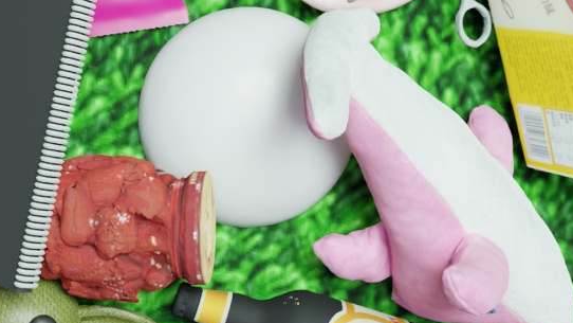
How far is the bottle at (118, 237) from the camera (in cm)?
60.7
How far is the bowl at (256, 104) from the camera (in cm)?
64.0
